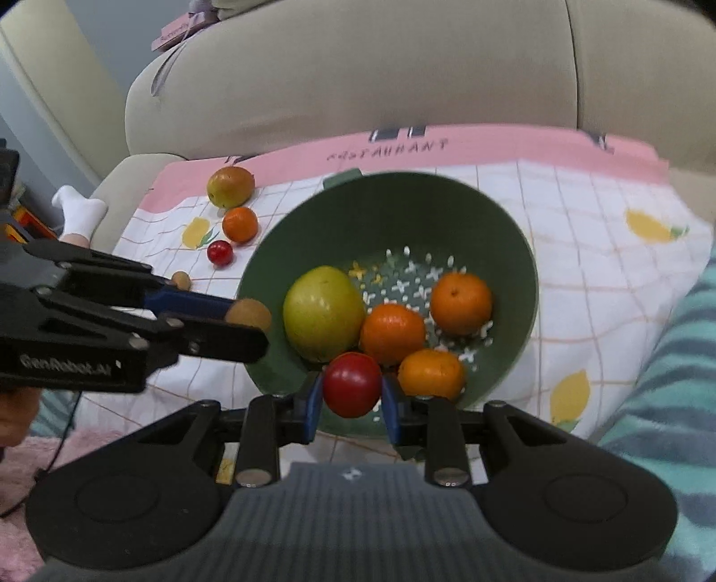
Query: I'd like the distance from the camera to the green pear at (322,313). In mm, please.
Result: about 233 mm
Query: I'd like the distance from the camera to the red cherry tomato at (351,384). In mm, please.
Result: about 141 mm
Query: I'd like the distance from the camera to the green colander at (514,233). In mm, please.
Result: about 199 mm
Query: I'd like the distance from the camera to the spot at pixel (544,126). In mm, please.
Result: about 384 mm
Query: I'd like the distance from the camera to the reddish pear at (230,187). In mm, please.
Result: about 420 mm
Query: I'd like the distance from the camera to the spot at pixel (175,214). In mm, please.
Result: about 505 mm
